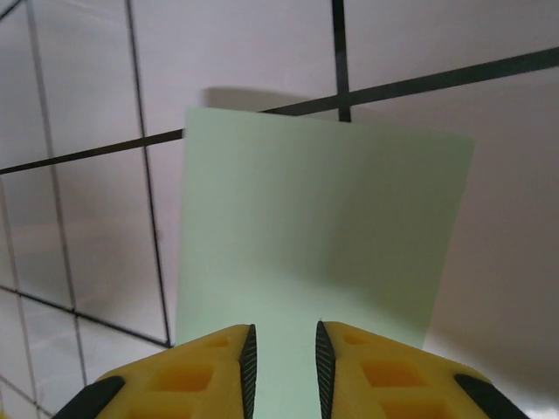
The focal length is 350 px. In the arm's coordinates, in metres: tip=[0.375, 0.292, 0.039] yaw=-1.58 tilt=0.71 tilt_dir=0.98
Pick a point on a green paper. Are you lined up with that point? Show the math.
Green paper: at (315, 218)
Going straight down, the gripper lands at: (331, 310)
Error right in the image ≈ -0.004 m
Error up in the image ≈ 0.030 m
Image right, in the arm's axes = (cos(yaw), sin(yaw)) = (cos(-1.58), sin(-1.58)) = (-0.009, -1.000)
Image up, in the arm's axes = (-sin(yaw), cos(yaw)) = (1.000, -0.009)
Move = error right × image right + error up × image up = -0.004 × (-0.009, -1.000) + 0.030 × (1.000, -0.009) = (0.030, 0.004) m
Target = tip + move = (0.375, 0.292) + (0.030, 0.004) = (0.405, 0.296) m
Length of the move = √(0.030² + 0.004²) = 0.030 m
Lined up (within 0.02 m)? 0.030 ≥ 0.02, so no
